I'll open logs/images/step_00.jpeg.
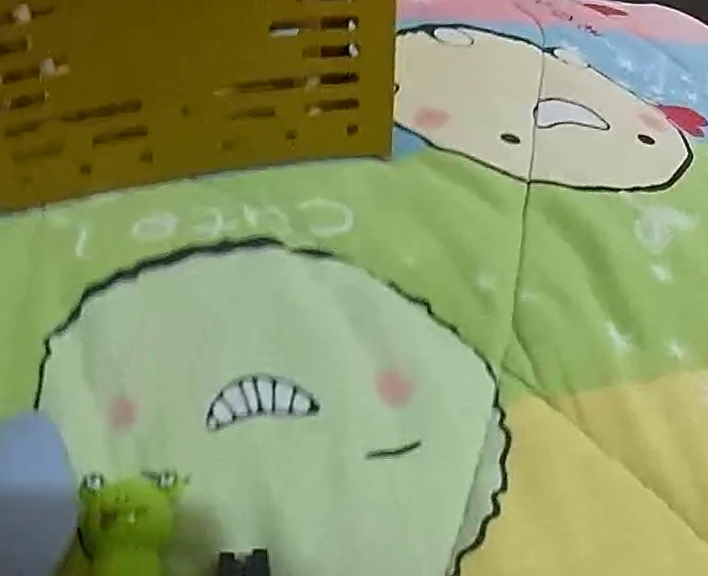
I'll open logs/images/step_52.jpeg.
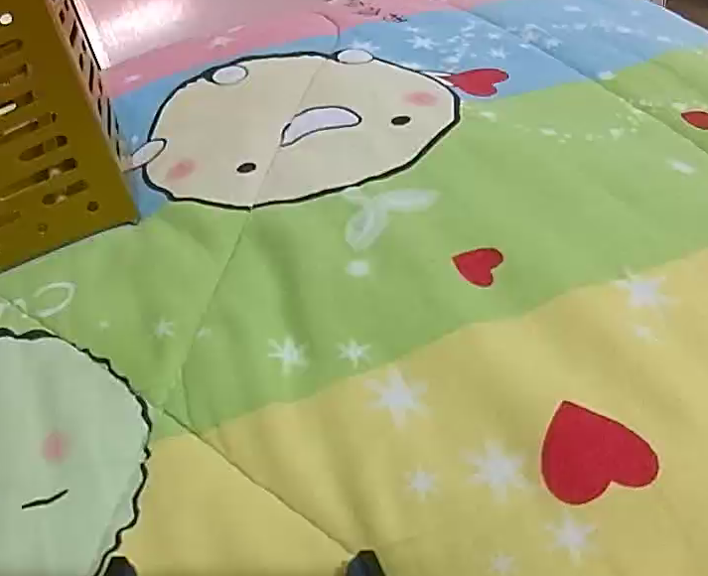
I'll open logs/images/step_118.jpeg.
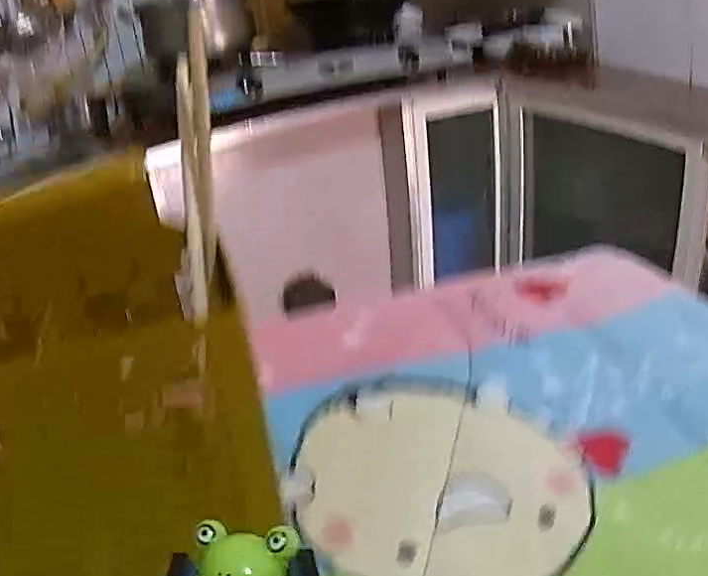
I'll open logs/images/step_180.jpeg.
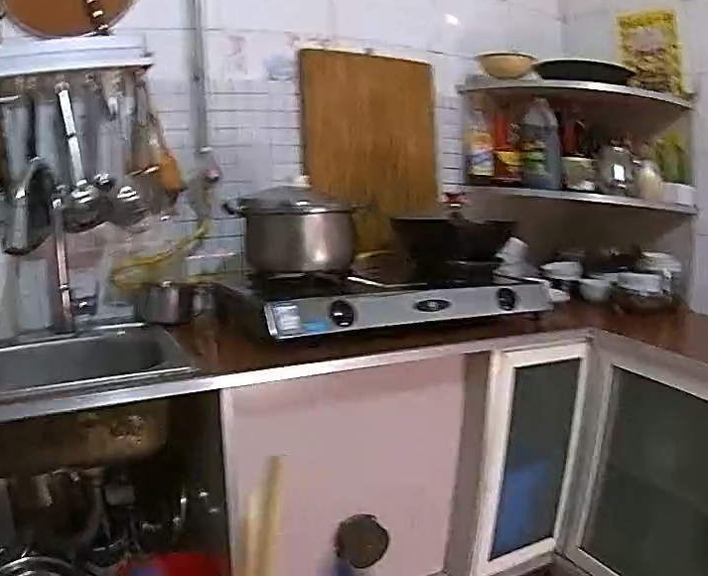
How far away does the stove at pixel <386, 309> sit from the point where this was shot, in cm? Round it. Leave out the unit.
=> 119
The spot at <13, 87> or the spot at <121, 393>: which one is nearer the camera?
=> spot at <121, 393>
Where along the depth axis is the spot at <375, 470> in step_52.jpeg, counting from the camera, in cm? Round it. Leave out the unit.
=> 13
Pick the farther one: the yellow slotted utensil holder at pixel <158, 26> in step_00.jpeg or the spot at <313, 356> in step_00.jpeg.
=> yellow slotted utensil holder at pixel <158, 26> in step_00.jpeg
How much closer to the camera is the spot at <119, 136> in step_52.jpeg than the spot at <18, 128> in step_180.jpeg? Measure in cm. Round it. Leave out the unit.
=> 94
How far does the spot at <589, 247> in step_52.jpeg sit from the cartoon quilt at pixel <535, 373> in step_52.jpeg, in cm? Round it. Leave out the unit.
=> 5
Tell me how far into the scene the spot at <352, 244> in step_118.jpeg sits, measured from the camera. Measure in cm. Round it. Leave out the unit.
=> 142
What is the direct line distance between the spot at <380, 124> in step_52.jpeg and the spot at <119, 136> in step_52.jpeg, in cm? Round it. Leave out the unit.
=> 12
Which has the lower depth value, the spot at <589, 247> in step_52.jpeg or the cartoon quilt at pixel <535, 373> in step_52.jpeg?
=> cartoon quilt at pixel <535, 373> in step_52.jpeg
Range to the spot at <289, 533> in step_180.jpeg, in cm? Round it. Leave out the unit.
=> 114
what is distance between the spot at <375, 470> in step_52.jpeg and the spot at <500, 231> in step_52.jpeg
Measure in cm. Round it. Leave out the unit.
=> 9
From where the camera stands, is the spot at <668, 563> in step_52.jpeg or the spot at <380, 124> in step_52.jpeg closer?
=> spot at <668, 563> in step_52.jpeg
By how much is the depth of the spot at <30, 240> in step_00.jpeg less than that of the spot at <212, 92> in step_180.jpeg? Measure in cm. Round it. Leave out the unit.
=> 128
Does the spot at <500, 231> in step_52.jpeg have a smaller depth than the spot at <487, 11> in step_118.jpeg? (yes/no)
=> yes
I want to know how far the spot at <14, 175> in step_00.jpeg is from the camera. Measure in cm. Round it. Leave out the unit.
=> 19
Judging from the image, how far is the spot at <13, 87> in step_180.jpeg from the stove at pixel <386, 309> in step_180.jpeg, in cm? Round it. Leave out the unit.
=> 96
